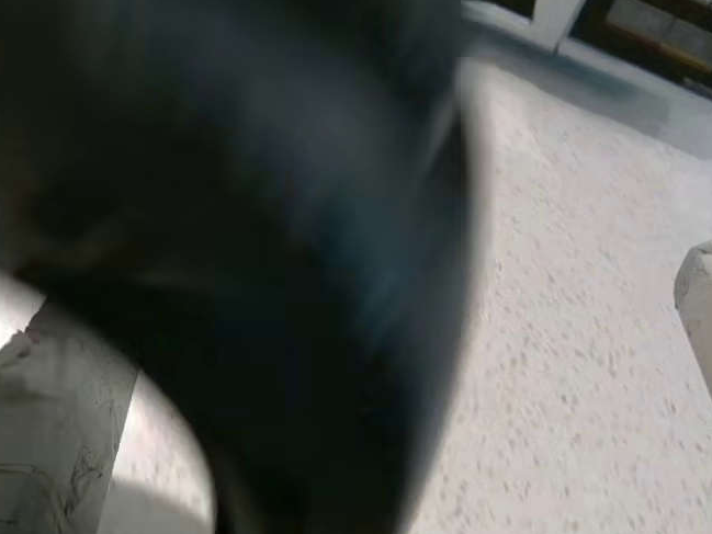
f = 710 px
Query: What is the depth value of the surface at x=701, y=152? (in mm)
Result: Roughly 431 mm.
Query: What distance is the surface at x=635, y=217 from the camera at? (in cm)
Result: It's roughly 38 cm from the lens.
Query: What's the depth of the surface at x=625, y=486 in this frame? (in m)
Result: Around 0.27 m.
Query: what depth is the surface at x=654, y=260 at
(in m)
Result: Estimated at 0.36 m.
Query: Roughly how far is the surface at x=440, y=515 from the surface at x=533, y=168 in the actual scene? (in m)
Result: Straight line: 0.21 m.
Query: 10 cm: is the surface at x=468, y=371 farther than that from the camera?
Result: Yes.
